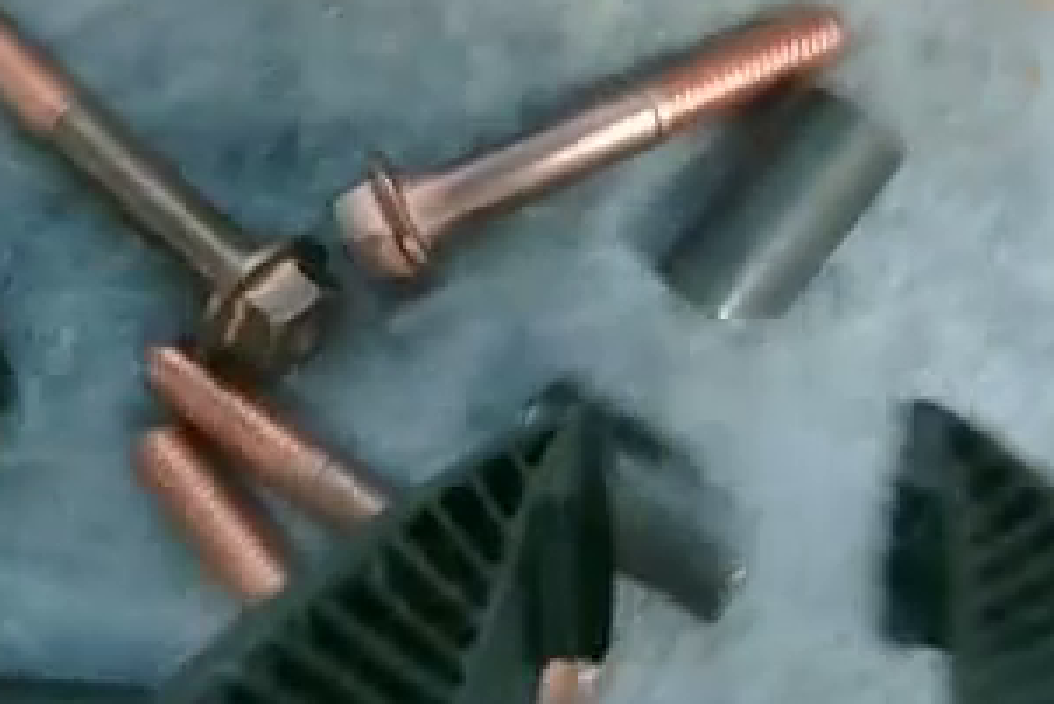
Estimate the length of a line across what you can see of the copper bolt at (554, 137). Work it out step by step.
Actual size ≈ 7.1 cm
Edges: (349, 245), (802, 7)
Size in the image = √((802 − 349)² + (245 − 7)²) = 512 px
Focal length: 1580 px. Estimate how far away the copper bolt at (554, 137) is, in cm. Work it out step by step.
Distance from the camera = focal length × actual size ÷ size in the image = 1580 × 7.1 ÷ 512 = 21.9 cm
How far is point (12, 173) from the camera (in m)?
0.227
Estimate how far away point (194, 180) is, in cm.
22.6
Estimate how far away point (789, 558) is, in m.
0.210
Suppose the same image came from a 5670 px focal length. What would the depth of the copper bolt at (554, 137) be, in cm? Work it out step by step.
Distance from the camera = focal length × actual size ÷ size in the image = 5670 × 7.1 ÷ 512 = 78.6 cm
